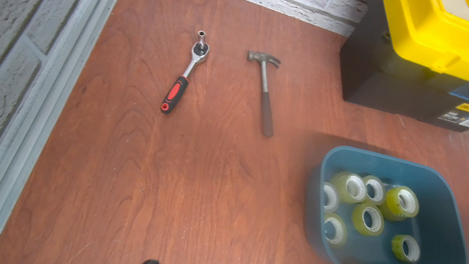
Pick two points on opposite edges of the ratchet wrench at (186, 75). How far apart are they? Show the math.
Actual size ≈ 14.7 cm
Opposite edges: (167, 113), (204, 40)
Size in the image = √((204 - 167)² + (113 - 40)²) = 82 px
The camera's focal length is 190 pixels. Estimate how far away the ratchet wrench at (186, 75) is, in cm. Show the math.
Depth = focal length × actual size / size in the image = 190 × 14.7 / 82 = 34.1 cm
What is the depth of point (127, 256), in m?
0.25
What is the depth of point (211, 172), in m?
0.30
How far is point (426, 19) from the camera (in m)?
0.26
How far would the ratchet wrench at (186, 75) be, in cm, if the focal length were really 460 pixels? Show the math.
Depth = focal length × actual size / size in the image = 460 × 14.7 / 82 = 82.5 cm
